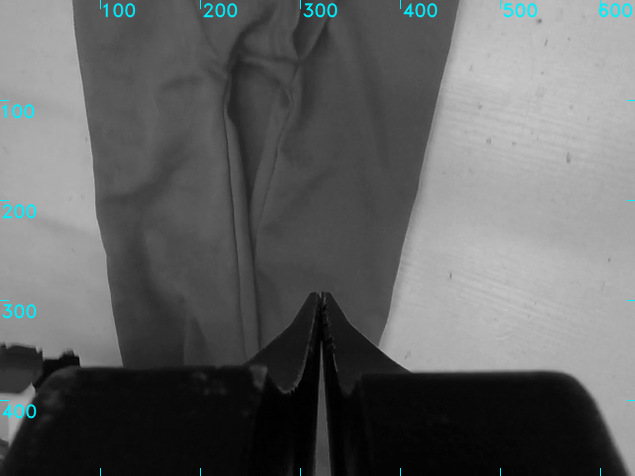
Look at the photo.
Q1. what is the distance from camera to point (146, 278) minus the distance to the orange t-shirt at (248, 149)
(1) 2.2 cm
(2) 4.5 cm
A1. (2) 4.5 cm

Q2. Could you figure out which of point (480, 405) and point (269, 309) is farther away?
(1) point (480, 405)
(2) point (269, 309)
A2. (2) point (269, 309)

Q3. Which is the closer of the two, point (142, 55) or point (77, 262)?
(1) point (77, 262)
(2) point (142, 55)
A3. (2) point (142, 55)

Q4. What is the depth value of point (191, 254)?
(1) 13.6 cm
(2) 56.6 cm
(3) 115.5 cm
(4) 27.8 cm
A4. (4) 27.8 cm

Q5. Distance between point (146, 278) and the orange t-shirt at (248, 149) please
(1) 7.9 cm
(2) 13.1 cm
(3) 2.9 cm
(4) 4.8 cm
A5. (2) 13.1 cm

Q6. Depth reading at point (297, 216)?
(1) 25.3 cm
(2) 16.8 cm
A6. (1) 25.3 cm

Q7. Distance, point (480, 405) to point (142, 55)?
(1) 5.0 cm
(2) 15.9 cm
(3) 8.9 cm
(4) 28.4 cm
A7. (4) 28.4 cm

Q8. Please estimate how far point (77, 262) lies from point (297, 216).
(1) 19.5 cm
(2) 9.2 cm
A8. (1) 19.5 cm

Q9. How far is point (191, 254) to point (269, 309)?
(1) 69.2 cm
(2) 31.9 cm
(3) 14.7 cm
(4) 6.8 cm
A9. (4) 6.8 cm

